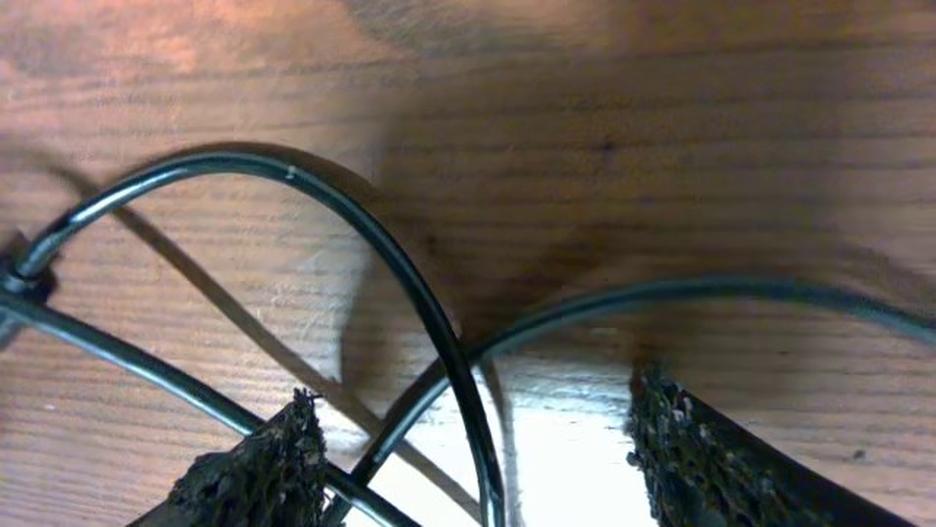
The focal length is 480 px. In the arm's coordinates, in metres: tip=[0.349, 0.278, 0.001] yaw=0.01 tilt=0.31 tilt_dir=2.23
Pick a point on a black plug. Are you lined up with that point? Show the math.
Black plug: at (34, 287)
Going straight down, the gripper lands at: (468, 420)
Error right in the image ≈ -0.111 m
Error up in the image ≈ 0.023 m
Image right, in the arm's axes = (cos(yaw), sin(yaw)) = (cos(0.01), sin(0.01)) = (1.000, 0.010)
Image up, in the arm's axes = (-sin(yaw), cos(yaw)) = (-0.010, 1.000)
Move = error right · image right + error up · image up = -0.111 · (1.000, 0.010) + 0.023 · (-0.010, 1.000) = (-0.111, 0.022) m
New position = tip + move = (0.349, 0.278) + (-0.111, 0.022) = (0.238, 0.300) m
Distance to move = √((-0.111)² + 0.022²) = 0.113 m
Lined up (within 0.02 m)? 0.113 ≥ 0.02, so no
